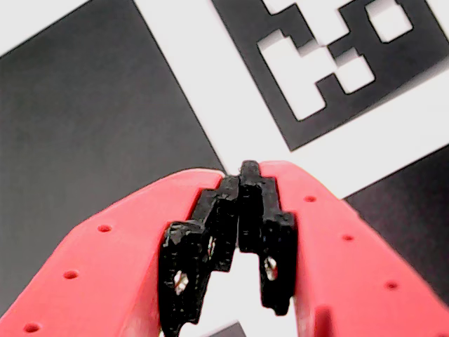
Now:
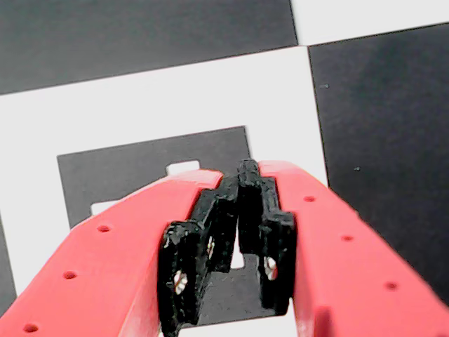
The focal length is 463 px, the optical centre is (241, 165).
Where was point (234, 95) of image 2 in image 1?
[227, 303]
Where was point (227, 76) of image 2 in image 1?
[217, 290]
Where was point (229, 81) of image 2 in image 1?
[220, 294]
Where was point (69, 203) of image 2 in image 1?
out of view
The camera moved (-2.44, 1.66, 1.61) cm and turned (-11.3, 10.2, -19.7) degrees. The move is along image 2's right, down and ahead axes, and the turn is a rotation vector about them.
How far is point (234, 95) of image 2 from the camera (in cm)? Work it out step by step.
Match in image 1: (227, 303)
Lens distortion: small
With the camera's turn undone = (227, 303) rotated by (11.3, -10.2, 19.7) degrees = (116, 185)
Shift in x = 116 - 234 = -118 px
Pixels from centre = 116 - 241 = -125 px
Depth = (focal length × move right - pixels from centre × move ahead) / shift = (463 × (-2.44) - (-125) × 1.61) / (-118) = (-1129.72 - (-201.25)) / (-118) = -928.47 / (-118) = 7.9 cm
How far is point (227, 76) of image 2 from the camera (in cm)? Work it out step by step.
Match in image 1: (217, 290)
Lens distortion: small
With the camera's turn undone = (217, 290) rotated by (11.3, -10.2, 19.7) degrees = (110, 170)
Shift in x = 110 - 227 = -117 px
Pixels from centre = 110 - 241 = -131 px
Depth = (focal length × move right - pixels from centre × move ahead) / shift = (463 × (-2.44) - (-131) × 1.61) / (-117) = (-1129.72 - (-210.91)) / (-117) = -918.81 / (-117) = 7.9 cm
